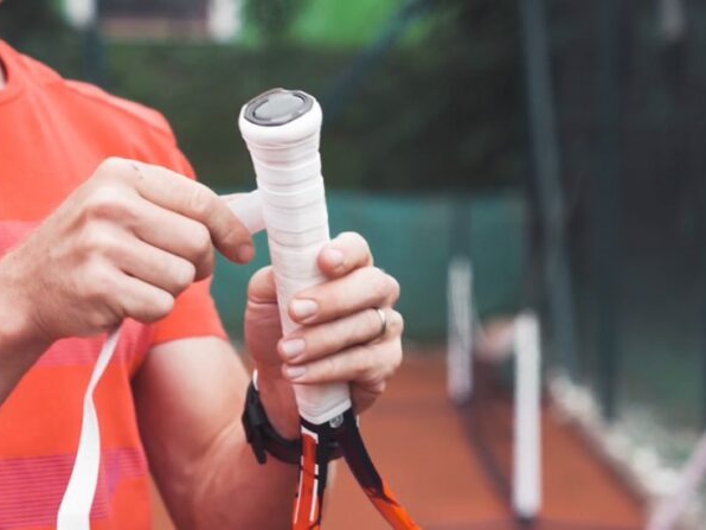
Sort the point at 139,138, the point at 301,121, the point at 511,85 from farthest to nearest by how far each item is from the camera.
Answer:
the point at 511,85 > the point at 139,138 > the point at 301,121

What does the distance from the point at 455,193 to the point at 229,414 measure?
853 cm

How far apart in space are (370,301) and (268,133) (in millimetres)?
225

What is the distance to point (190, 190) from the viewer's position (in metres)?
1.20

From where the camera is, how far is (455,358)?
341 inches

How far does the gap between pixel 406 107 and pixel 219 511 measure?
30.1 ft

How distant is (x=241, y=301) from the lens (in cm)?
962

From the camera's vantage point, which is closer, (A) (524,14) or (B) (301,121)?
(B) (301,121)

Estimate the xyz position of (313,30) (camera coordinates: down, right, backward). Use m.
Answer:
(-2.00, -0.34, -10.99)

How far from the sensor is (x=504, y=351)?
8.52 metres

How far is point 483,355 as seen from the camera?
8696 millimetres

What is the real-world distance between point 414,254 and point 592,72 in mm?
2514

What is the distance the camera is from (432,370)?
31.4 ft

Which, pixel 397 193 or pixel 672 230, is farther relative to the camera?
pixel 397 193

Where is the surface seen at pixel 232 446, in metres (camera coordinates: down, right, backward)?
(0.24, -0.16, -1.69)

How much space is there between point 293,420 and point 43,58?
812 centimetres

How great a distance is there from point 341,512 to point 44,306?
16.1ft

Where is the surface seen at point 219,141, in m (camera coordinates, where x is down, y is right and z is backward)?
(-1.00, -1.09, -10.49)

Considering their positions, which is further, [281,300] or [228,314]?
[228,314]

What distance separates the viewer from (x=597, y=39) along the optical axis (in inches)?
304

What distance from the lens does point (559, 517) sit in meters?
5.91

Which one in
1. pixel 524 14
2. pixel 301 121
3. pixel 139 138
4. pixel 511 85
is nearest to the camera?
pixel 301 121

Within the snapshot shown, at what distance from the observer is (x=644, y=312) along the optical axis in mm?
6982
